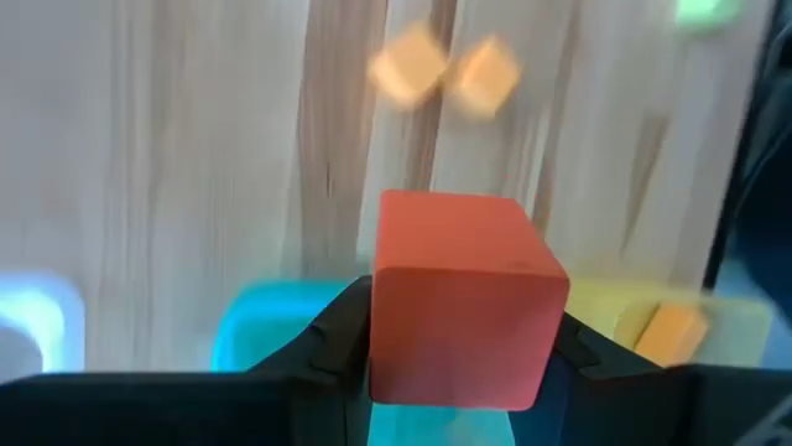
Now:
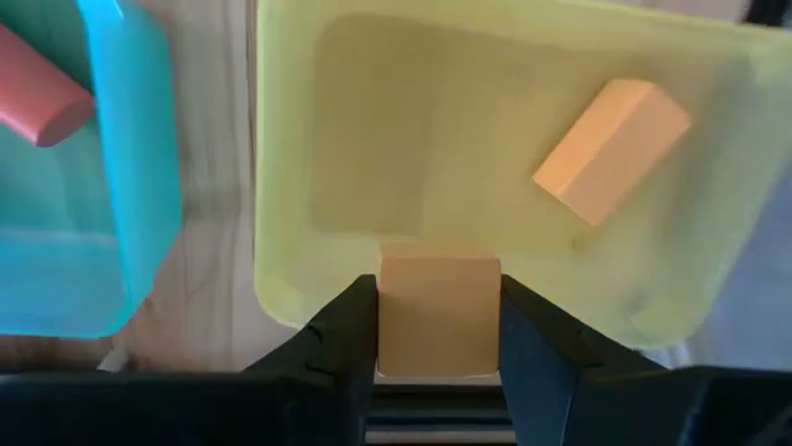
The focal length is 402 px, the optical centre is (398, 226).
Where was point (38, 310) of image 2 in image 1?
out of view
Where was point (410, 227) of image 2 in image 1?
hidden
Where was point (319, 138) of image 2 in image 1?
hidden
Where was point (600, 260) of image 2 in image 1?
hidden
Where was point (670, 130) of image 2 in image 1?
[701, 328]
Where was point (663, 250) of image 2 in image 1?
hidden
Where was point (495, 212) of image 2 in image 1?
hidden
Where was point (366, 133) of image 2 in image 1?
hidden
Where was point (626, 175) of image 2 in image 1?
[685, 352]
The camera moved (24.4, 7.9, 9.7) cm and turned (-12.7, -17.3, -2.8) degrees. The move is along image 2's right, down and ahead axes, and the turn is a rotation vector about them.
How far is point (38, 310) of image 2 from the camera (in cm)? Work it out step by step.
In image 1: out of view, so can't triangulate
Depth by eye: about 15.7 cm
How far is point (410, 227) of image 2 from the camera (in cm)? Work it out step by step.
In image 1: hidden, so can't triangulate
Depth by eye: about 21.5 cm
